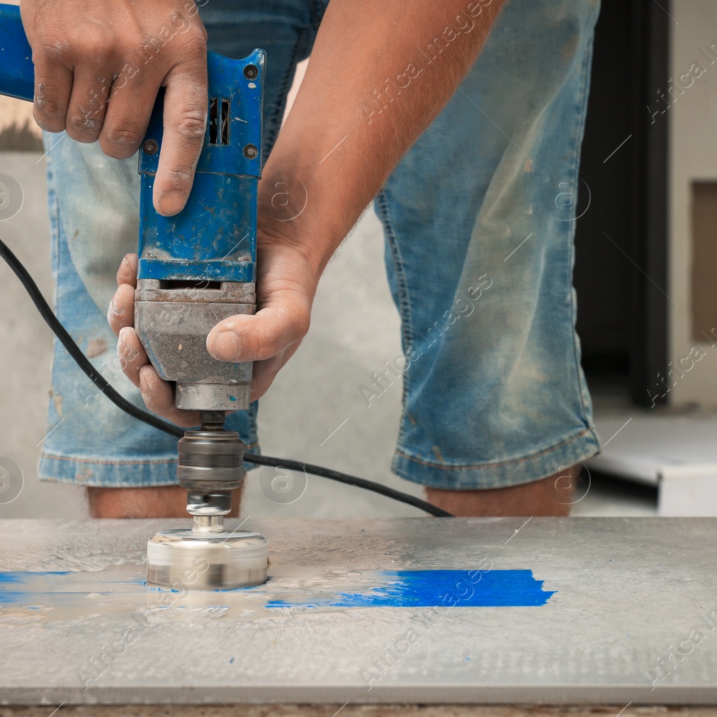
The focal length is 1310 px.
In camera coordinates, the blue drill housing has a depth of 0.914 m.
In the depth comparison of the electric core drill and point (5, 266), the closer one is the electric core drill.
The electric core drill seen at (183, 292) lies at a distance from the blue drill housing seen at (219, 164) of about 0.094 m.
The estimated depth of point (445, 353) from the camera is 1.343 m.
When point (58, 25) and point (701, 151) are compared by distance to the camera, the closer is point (58, 25).
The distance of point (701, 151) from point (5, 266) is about 1.739 m.
